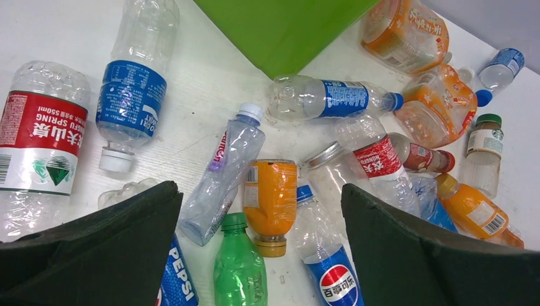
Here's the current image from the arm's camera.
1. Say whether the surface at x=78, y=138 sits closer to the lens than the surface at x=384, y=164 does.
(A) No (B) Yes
(B) Yes
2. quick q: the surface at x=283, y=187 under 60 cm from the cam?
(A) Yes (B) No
(A) Yes
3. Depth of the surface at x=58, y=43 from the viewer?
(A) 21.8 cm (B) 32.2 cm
(B) 32.2 cm
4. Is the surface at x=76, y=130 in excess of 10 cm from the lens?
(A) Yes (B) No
(A) Yes
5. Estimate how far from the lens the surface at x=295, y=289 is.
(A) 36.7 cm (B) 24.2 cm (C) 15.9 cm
(A) 36.7 cm
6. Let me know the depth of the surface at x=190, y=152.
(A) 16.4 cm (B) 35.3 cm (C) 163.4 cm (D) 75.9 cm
(B) 35.3 cm
